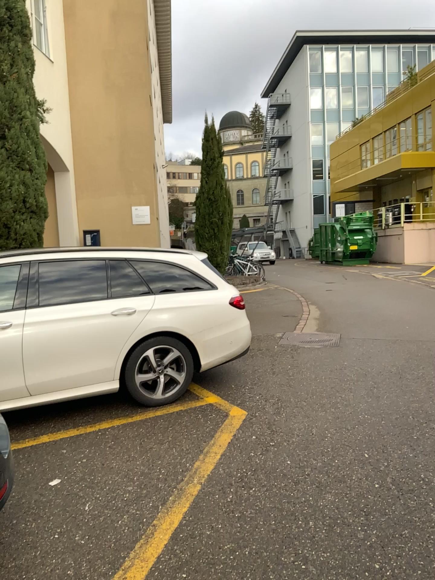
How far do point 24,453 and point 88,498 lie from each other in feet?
3.01

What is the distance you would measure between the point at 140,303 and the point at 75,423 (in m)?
1.19

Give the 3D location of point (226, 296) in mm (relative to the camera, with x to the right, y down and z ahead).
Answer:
(102, 134, 4926)

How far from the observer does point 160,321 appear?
4418 millimetres

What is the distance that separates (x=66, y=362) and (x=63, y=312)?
420 millimetres

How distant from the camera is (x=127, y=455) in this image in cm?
348

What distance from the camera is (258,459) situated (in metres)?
3.35

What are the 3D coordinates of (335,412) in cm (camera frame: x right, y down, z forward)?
(102, 110, 415)

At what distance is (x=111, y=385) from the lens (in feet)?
14.0

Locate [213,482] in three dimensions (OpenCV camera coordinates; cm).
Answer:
(-2, 126, 306)

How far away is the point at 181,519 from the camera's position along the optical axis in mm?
2689

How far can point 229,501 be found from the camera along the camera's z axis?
2852 millimetres

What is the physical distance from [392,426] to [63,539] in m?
2.58

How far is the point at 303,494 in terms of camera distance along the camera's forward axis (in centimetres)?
290

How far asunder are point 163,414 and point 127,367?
546 mm

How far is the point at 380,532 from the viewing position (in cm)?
253

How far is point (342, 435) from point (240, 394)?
3.92ft

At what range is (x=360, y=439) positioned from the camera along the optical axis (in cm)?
363
